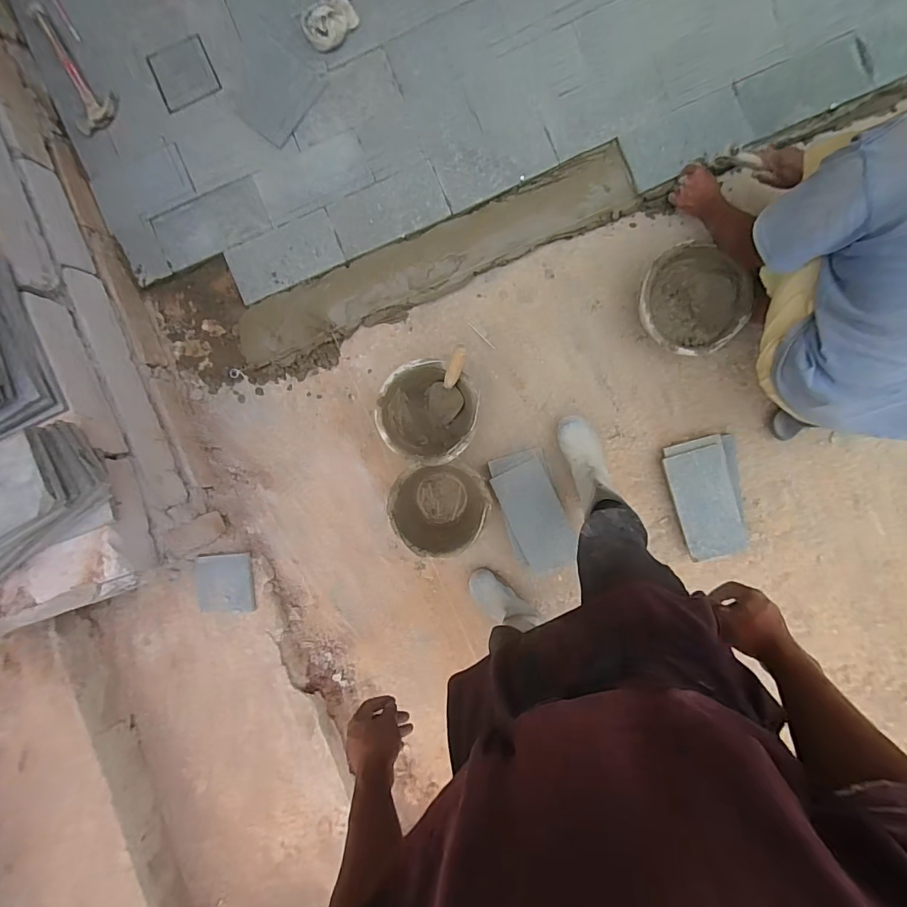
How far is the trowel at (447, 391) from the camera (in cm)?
112.6
